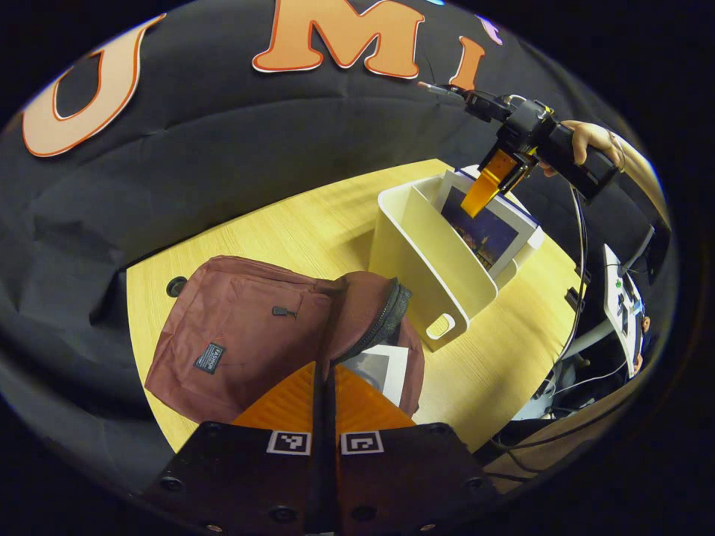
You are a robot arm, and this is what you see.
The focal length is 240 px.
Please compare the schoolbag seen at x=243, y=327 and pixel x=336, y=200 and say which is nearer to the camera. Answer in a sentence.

Between the schoolbag seen at x=243, y=327 and pixel x=336, y=200, the lens is nearest to the schoolbag seen at x=243, y=327.

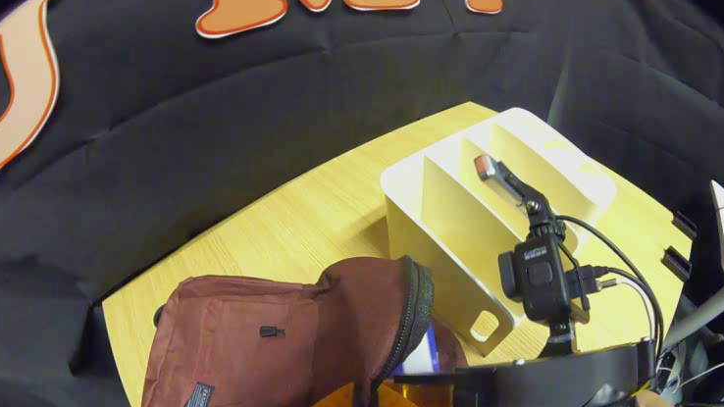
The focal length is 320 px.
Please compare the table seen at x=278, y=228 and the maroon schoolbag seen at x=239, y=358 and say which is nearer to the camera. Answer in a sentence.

Between the table seen at x=278, y=228 and the maroon schoolbag seen at x=239, y=358, the lens is nearest to the maroon schoolbag.

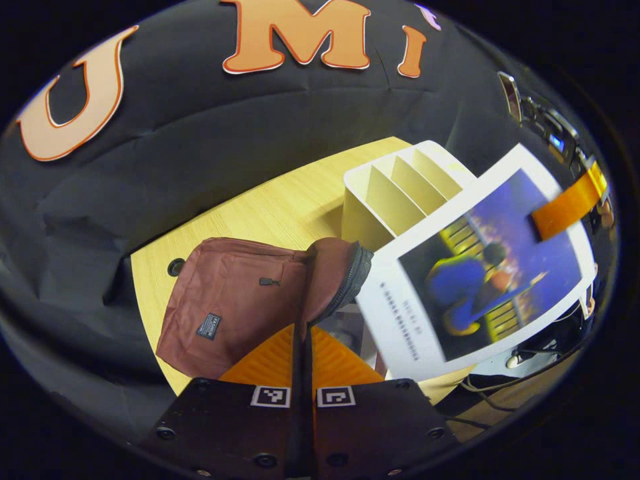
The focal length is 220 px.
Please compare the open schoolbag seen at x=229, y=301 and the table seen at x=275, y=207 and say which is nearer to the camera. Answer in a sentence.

Between the open schoolbag seen at x=229, y=301 and the table seen at x=275, y=207, the lens is nearest to the open schoolbag.

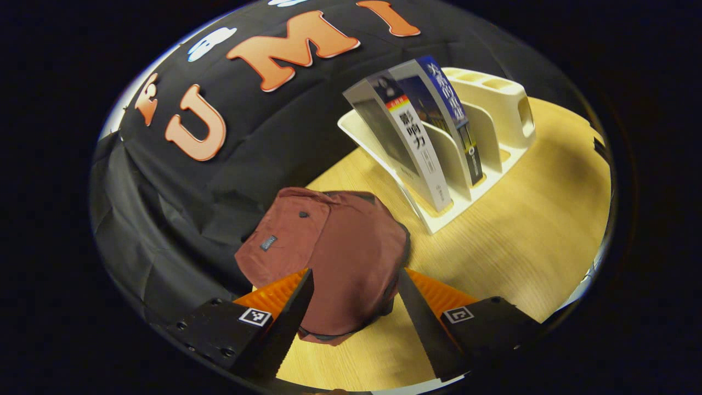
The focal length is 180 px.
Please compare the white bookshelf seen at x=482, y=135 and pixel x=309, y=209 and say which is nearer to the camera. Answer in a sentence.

Between the white bookshelf seen at x=482, y=135 and pixel x=309, y=209, the lens is nearest to the white bookshelf seen at x=482, y=135.

